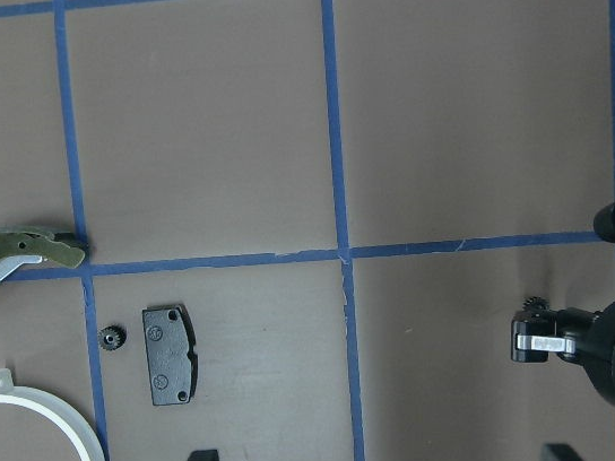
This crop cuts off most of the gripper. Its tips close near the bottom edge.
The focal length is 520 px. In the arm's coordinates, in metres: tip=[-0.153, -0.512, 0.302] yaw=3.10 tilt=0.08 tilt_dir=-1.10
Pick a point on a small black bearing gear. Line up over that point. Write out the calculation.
Small black bearing gear: at (112, 337)
Spot straight below the gripper: (366, 319)
Error right in the image ~ -0.230 m
Error up in the image ~ -0.013 m
Image right, in the arm's axes = (cos(yaw), sin(yaw)) = (cos(3.10), sin(3.10)) = (-0.999, 0.042)
Image up, in the arm's axes = (-sin(yaw), cos(yaw)) = (-0.042, -0.999)
Move = error right * image right + error up * image up = -0.230 * (-0.999, 0.042) + (-0.013) * (-0.042, -0.999) = (0.230, 0.003) m
Target = tip + move = (-0.153, -0.512) + (0.230, 0.003) = (0.077, -0.509) m
Length of the move = sqrt(0.230**2 + 0.003**2) = 0.230 m
Lined up already (within 0.02 m)? 0.230 >= 0.02, so no
